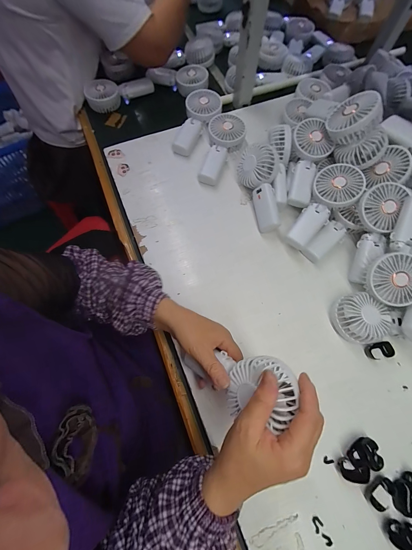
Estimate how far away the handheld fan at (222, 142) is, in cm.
54.1
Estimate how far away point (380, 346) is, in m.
0.40
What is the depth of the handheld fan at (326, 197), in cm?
45.4
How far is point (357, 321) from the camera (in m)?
0.39
